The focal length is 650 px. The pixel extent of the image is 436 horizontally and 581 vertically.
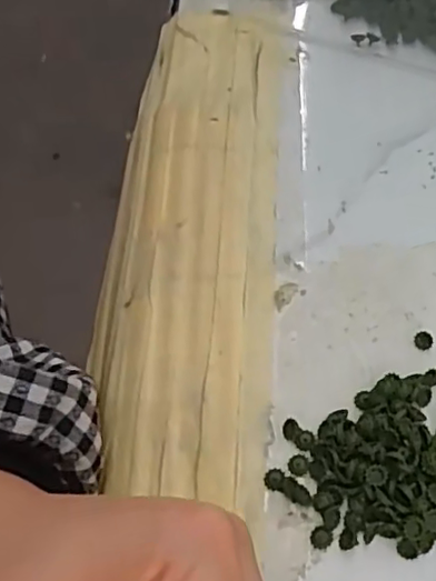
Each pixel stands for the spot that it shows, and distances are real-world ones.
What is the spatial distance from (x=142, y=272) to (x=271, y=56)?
0.497 ft

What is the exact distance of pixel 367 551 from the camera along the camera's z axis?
23.4 cm

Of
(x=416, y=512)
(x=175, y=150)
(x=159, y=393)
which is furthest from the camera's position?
(x=175, y=150)

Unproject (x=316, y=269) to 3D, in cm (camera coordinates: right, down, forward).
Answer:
(4.6, -1.0, 29.5)

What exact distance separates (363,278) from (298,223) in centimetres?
4.1

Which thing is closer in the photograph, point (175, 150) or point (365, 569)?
point (365, 569)

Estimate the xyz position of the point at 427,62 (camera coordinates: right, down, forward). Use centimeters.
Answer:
(11.6, -12.6, 34.5)

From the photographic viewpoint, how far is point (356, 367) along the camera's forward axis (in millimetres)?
268

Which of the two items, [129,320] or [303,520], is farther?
[129,320]

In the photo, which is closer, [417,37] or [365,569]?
[365,569]

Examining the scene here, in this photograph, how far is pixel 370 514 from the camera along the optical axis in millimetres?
236

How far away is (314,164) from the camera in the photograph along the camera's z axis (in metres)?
0.319

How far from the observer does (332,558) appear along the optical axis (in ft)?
0.771

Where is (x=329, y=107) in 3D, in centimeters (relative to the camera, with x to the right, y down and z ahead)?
(5.9, -9.6, 33.4)

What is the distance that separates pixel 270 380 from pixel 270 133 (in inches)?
5.24

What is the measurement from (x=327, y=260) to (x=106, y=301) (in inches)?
3.91

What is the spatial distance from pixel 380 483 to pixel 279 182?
5.97 inches

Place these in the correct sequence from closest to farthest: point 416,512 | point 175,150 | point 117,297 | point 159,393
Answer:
point 416,512 < point 159,393 < point 117,297 < point 175,150

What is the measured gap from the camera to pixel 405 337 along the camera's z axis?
10.73 inches

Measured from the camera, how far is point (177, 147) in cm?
32.5

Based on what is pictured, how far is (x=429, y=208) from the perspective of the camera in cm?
30.4

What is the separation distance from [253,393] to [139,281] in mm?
70

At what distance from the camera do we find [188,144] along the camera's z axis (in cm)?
32.4
